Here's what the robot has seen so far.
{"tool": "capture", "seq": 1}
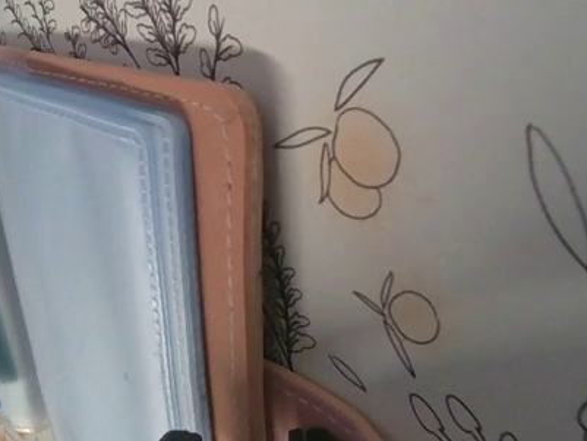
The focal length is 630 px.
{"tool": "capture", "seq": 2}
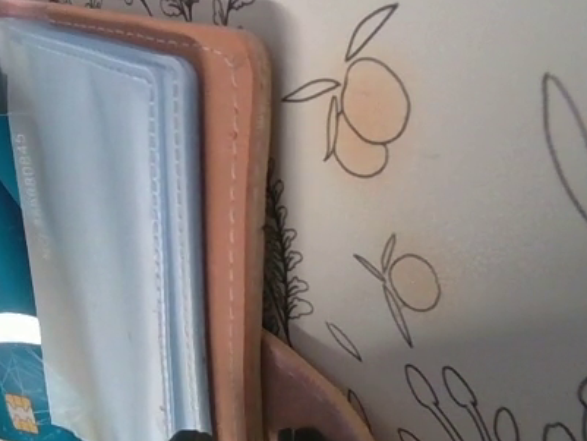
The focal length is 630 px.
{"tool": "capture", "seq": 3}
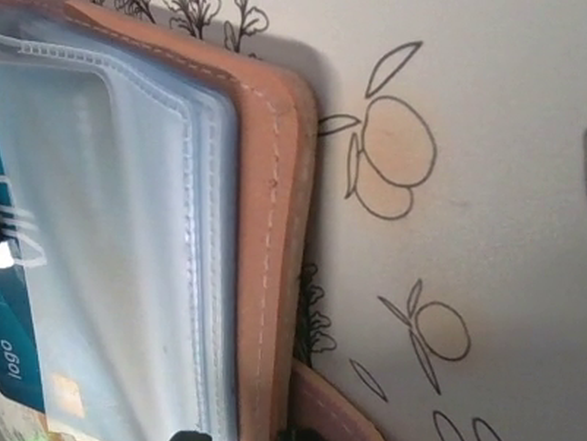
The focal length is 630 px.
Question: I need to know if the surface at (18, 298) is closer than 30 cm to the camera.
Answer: yes

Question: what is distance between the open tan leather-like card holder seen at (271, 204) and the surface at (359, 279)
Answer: 1.4 cm

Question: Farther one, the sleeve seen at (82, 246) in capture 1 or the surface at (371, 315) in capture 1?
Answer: the sleeve seen at (82, 246) in capture 1

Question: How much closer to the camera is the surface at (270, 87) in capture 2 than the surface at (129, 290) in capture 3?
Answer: 2.4 cm

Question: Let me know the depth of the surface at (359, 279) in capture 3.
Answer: 7.5 cm

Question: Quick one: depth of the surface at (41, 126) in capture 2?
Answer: 10.8 cm

